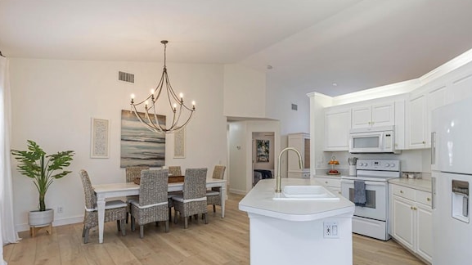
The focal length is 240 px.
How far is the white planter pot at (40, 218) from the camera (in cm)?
349.5
